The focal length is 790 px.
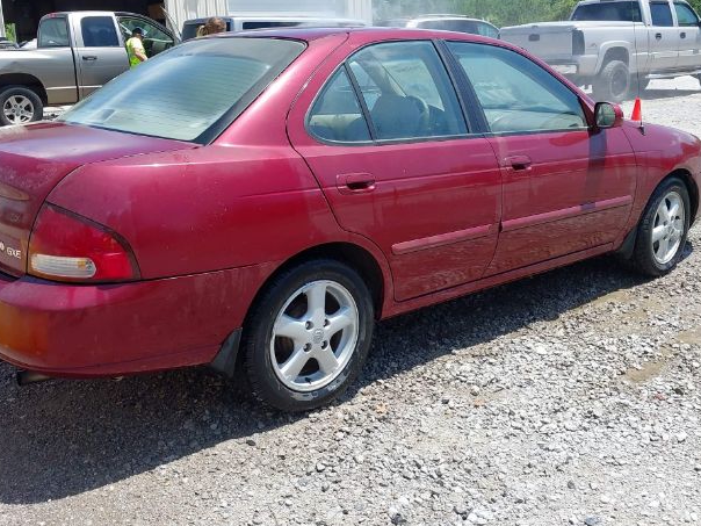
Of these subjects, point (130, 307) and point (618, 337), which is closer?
point (130, 307)

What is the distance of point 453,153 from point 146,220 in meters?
1.61

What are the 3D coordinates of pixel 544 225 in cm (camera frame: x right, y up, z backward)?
(104, 20, -424)

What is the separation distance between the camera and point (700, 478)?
9.81ft

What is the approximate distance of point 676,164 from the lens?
5038mm

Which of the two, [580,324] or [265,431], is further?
[580,324]

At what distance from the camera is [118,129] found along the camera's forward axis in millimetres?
3365

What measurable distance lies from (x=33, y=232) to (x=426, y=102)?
77.2 inches

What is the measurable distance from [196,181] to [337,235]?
2.23 feet

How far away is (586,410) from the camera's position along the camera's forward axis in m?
3.50

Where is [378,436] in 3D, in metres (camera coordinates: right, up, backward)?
(0.12, -0.71, -3.28)

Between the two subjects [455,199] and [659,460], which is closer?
[659,460]

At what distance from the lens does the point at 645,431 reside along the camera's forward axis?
3.33 meters

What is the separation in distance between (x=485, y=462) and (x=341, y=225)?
1104mm

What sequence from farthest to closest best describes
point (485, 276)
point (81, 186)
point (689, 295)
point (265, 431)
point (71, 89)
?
point (71, 89) → point (689, 295) → point (485, 276) → point (265, 431) → point (81, 186)

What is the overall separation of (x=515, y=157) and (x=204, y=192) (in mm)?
1809

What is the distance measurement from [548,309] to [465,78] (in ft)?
4.92

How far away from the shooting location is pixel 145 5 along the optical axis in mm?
23620

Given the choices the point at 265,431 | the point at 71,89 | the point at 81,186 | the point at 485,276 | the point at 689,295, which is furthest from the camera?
the point at 71,89

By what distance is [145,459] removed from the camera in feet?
10.1

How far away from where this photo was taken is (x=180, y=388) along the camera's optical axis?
3638 mm

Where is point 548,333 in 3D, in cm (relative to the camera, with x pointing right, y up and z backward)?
(108, -38, -432)

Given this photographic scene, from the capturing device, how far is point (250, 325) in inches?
124
